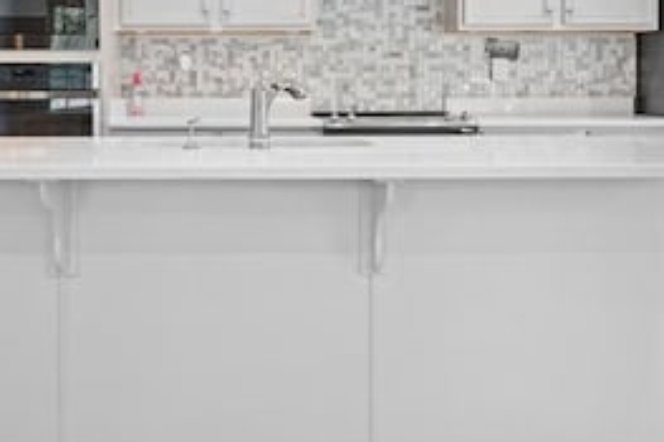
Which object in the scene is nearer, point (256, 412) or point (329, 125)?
point (256, 412)

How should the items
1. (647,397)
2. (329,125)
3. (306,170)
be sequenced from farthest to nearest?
(329,125) > (647,397) > (306,170)

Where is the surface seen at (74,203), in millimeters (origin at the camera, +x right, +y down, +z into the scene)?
(-648, -43, 2440)

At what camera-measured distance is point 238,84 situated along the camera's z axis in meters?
5.36

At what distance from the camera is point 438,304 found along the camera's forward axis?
8.44 feet

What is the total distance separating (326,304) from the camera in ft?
8.35

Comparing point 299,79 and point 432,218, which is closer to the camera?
point 432,218

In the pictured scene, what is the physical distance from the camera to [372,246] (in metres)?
2.53

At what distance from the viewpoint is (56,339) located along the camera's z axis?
2485 millimetres

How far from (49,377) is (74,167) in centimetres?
59

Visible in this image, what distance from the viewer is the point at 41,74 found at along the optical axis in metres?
4.64

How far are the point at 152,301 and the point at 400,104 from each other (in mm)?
3220

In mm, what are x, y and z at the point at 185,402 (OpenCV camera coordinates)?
(-375, 457, 2546)

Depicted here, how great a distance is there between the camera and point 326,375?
2566 millimetres

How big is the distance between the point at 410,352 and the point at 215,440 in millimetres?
541

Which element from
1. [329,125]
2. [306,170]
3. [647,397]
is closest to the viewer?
[306,170]

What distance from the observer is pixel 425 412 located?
8.56 feet

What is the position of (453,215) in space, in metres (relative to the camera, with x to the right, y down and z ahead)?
(0.30, -0.02, 2.56)

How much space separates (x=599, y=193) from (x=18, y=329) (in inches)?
59.0

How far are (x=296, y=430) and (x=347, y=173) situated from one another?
0.72 meters

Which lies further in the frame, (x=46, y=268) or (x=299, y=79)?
(x=299, y=79)

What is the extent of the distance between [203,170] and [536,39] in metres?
3.68

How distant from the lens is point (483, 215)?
2566mm
